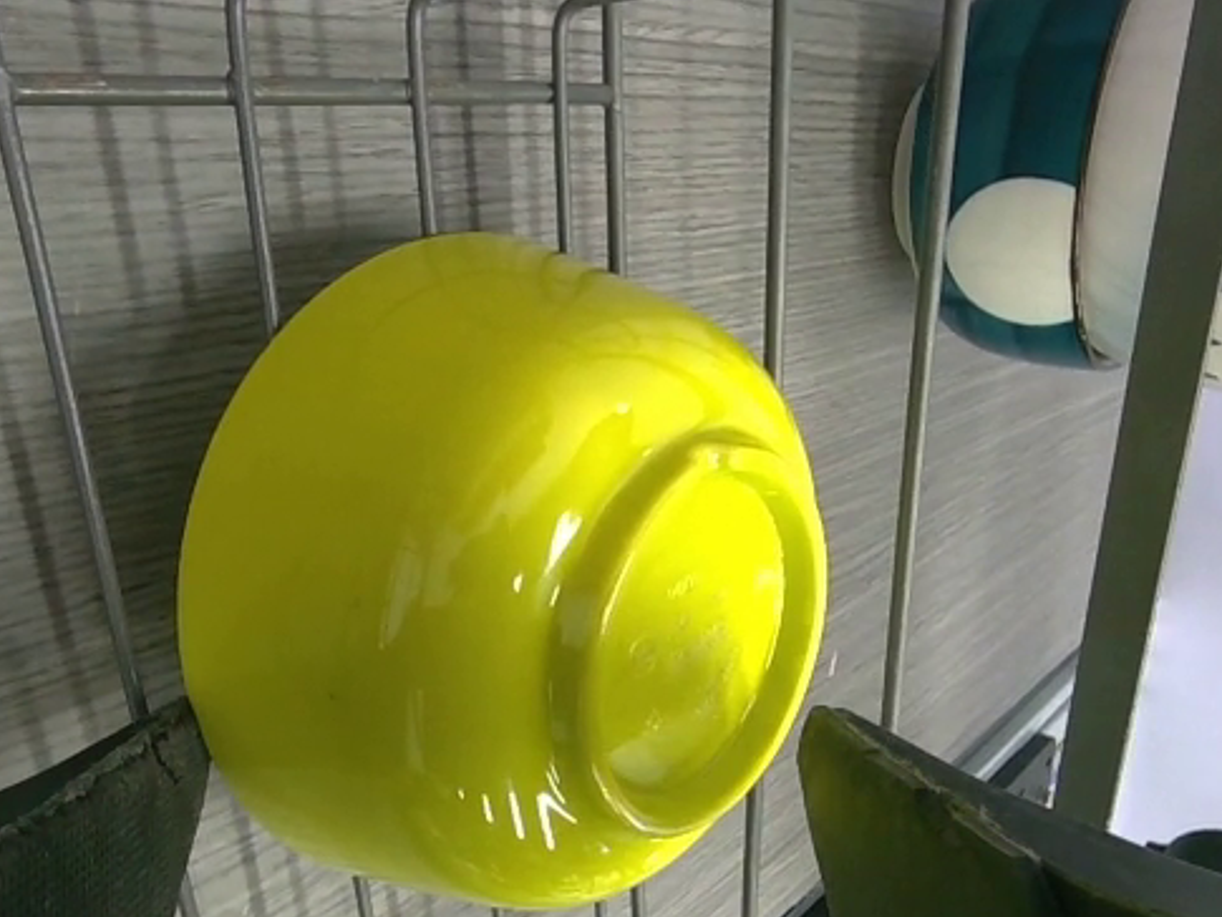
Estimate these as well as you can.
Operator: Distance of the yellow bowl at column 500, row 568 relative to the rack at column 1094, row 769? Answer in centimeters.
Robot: 12.3
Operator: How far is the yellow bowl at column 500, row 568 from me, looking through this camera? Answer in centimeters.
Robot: 11.8
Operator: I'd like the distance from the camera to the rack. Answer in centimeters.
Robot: 17.5
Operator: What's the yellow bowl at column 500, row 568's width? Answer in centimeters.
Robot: 9.5
